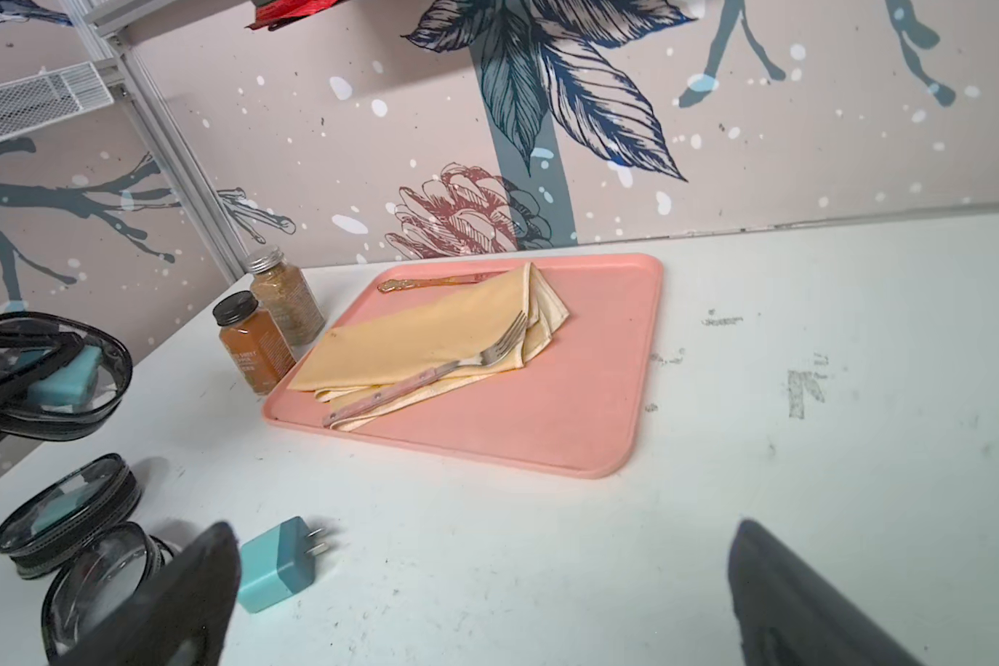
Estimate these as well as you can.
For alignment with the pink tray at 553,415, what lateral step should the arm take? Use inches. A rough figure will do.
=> right 2
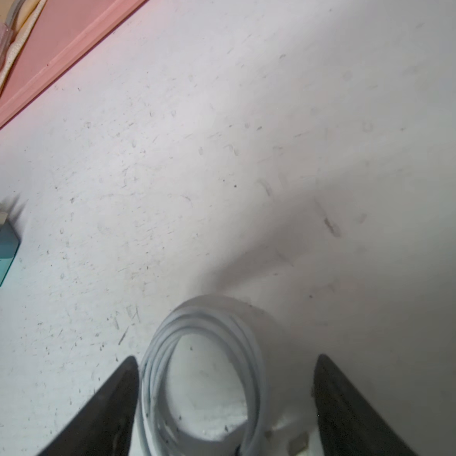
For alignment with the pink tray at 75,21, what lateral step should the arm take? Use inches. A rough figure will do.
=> left 5
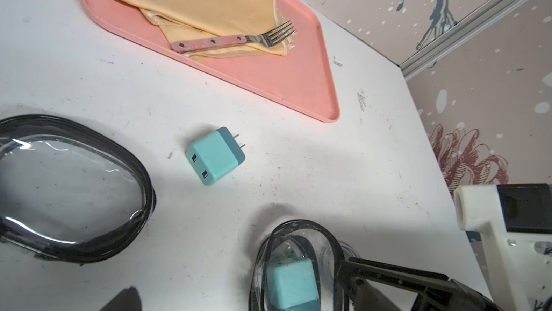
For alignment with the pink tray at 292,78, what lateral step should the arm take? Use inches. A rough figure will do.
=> right 3
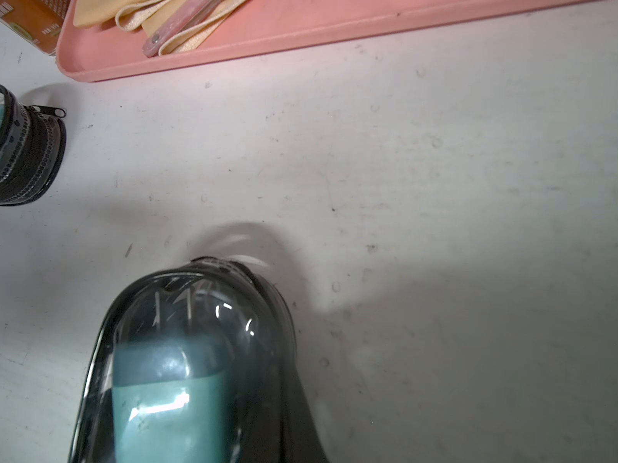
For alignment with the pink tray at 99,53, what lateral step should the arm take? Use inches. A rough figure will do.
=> left 6
